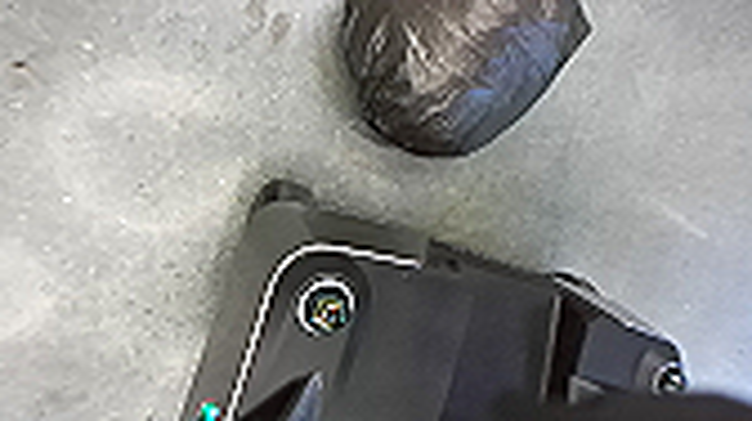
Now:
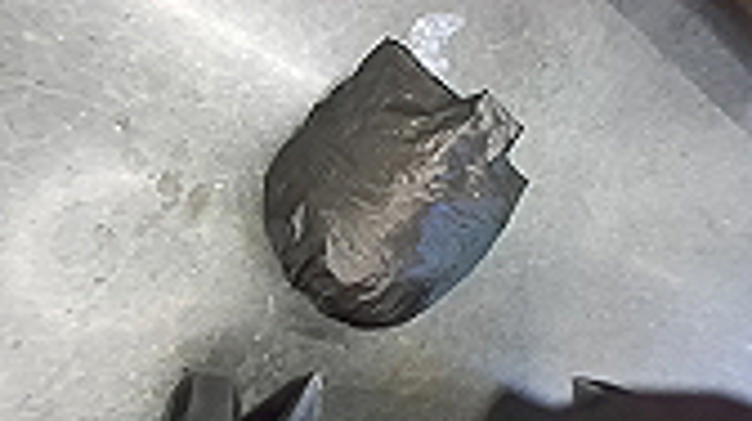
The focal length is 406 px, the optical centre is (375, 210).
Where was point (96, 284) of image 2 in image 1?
[193, 95]
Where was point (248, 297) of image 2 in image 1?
[319, 128]
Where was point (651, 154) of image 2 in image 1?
[710, 44]
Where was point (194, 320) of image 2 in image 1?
[273, 141]
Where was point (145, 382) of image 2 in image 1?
[232, 189]
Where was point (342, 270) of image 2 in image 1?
[418, 78]
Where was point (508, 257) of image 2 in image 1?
[554, 127]
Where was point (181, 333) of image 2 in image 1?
[262, 151]
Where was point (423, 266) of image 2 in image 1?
[488, 89]
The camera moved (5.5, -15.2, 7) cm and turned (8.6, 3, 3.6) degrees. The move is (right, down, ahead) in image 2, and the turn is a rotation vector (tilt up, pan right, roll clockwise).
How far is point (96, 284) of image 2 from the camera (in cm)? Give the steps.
Same point in image 1: (193, 95)
Lens distortion: small
Corrected for the turn = (193, 95) rotated by (-8.6, -3, -3.6) degrees = (168, 169)
Parallax in y = 169 - 284 = -115 px
Pixels from centre = 169 - 210 = -41 px
Depth = (focal length · move down - pixels from centre · move ahead) / parallax = (406 · (-15.2) - (-41) · 7) / (-115) = (-6171.2 - (-287)) / (-115) = -5884.2 / (-115) = 51.2 cm
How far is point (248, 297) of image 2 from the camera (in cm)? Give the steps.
Same point in image 1: (319, 128)
Lens distortion: small
Corrected for the turn = (319, 128) rotated by (-8.6, -3, -3.6) degrees = (295, 194)
Parallax in y = 194 - 297 = -103 px
Pixels from centre = 194 - 210 = -16 px
Depth = (focal length · move down - pixels from centre · move ahead) / parallax = (406 · (-15.2) - (-16) · 7) / (-103) = (-6171.2 - (-112)) / (-103) = -6059.2 / (-103) = 58.8 cm
